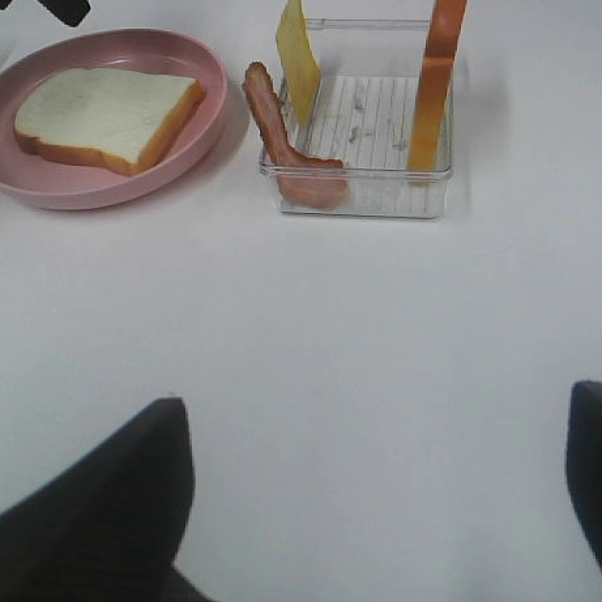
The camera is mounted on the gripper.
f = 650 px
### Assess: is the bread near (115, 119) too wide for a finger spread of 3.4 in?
Yep.

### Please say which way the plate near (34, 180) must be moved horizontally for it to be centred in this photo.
Right.

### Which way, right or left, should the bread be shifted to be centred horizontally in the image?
Right.

